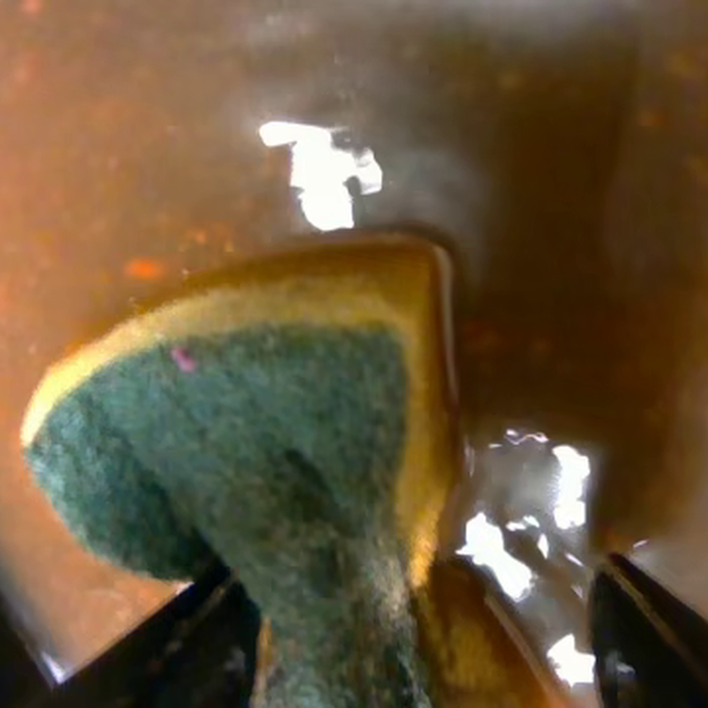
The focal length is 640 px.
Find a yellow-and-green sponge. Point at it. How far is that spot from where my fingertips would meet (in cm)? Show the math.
Where the fingertips would meet: at (421, 586), depth ≈ 9.5 cm
Yellow-and-green sponge: at (252, 433), depth ≈ 7.7 cm
Forward = object depth - fingertip depth = 7.7 - 9.5 = -1.8 cm
Right of the fingertips ≈ -2.0 cm
Down from the fingertips ≈ -2.5 cm
Total distance = √(forward² + right² + down²) = √((-1.8)² + (-2.0)² + (-2.5)²) = 3.7 cm
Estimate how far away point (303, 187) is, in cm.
8.8
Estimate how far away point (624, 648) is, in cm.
7.9
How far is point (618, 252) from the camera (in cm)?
8.7
